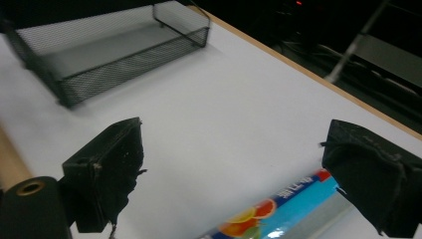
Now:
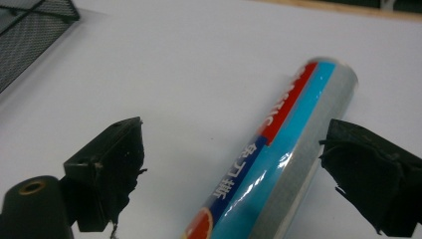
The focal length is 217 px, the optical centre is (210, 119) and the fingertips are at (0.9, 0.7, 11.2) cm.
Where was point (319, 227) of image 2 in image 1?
out of view
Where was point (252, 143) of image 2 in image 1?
[308, 176]
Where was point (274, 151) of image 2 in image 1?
[323, 186]
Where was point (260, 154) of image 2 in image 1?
[313, 184]
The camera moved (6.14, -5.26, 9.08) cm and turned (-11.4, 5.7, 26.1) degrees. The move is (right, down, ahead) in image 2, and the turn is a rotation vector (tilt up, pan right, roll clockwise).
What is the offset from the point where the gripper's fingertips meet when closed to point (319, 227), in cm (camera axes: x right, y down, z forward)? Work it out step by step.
Same point in image 1: out of view, so can't triangulate
Depth: about 18.1 cm
Right of the camera = (x - centre x) * depth / focal length = (319 - 210) * 18.1 / 217 = 9.1 cm
Down from the camera = (y - centre y) * depth / focal length = (227 - 119) * 18.1 / 217 = 9.0 cm
Offset = (right, down, depth) - fingertips = (9.1, 9.0, 18.1) - (0.9, 0.7, 11.2) = (8.2, 8.3, 6.9) cm
Between the fingers? no
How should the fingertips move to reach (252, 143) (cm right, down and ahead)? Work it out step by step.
Same point in image 1: (308, 176)
Lens distortion: small
Corrected for the turn = (308, 176) rotated by (11.4, -5.7, -26.1) degrees = (287, 90)
Parallax in y = 90 - 143 = -53 px
Pixels from centre = 90 - 119 = -29 px
Depth = (focal length * move down - pixels from centre * move ahead) / parallax = (217 * (-5.26) - (-29) * 9.08) / (-53) = (-1141.42 - (-263.32)) / (-53) = -878.1 / (-53) = 16.6 cm
Right of the camera = (x - centre x) * depth / focal length = (252 - 210) * 16.6 / 217 = 3.2 cm
Down from the camera = (y - centre y) * depth / focal length = (143 - 119) * 16.6 / 217 = 1.8 cm
Offset = (right, down, depth) - fingertips = (3.2, 1.8, 16.6) - (0.9, 0.7, 11.2) = (2.3, 1.1, 5.4) cm
Between the fingers? no
